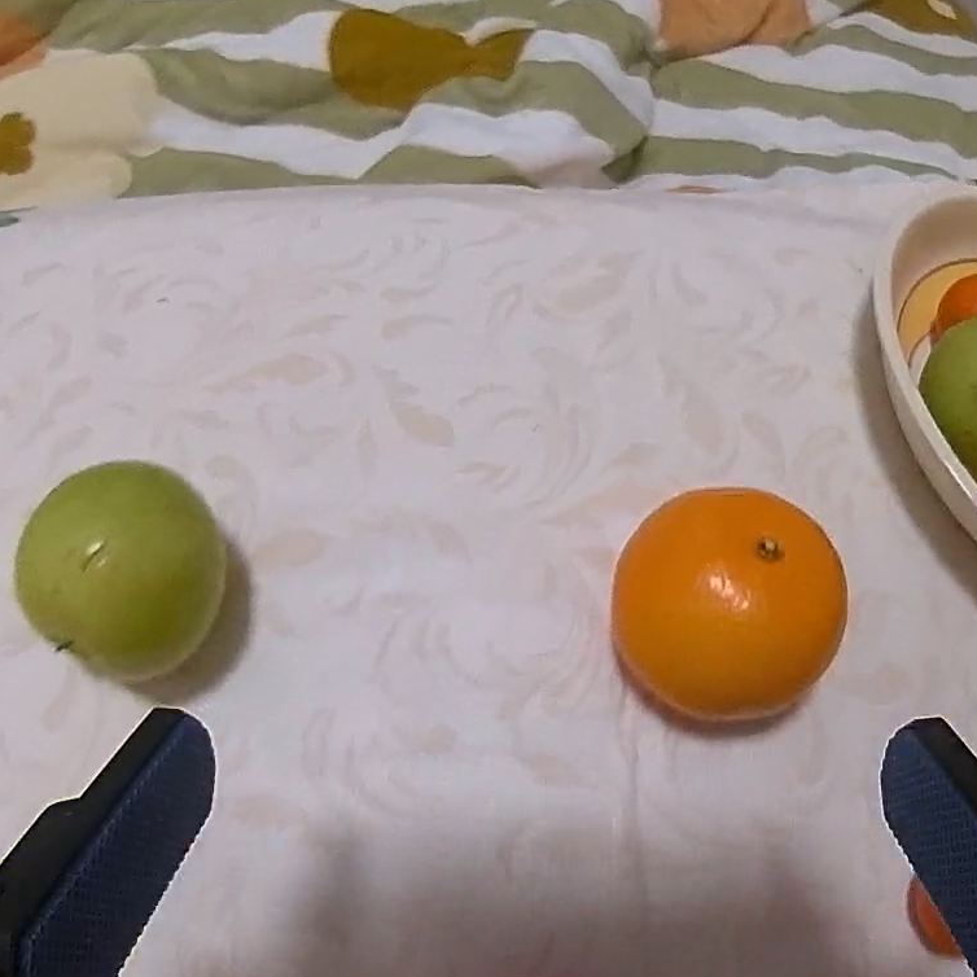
Input: Range to the green fruit at pixel x=121, y=555? (in mm) A rough figure will do.
Output: 160mm
Input: Set the gripper width for the orange at pixel x=726, y=613: how wide is it? (in mm) A rough figure will do.
Output: 55mm
Input: What distance separates the orange at pixel x=726, y=613 from the green fruit at pixel x=121, y=555? (in mm) A rough figure will do.
Output: 135mm
Input: What's the distance to the orange at pixel x=726, y=613 from the camera position? (in mm) A rough figure will do.
Output: 170mm
